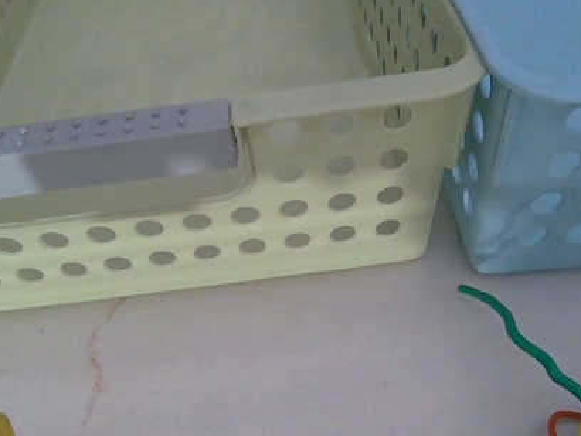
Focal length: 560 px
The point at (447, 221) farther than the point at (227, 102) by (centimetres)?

Approximately 7.4 centimetres

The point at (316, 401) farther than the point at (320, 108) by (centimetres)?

Approximately 3.7 centimetres

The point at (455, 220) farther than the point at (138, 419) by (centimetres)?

Approximately 3.8 centimetres

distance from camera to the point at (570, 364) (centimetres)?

Approximately 16.5 centimetres

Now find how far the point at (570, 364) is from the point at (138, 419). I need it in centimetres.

Approximately 13.1 centimetres

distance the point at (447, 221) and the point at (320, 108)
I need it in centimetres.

Approximately 9.5 centimetres

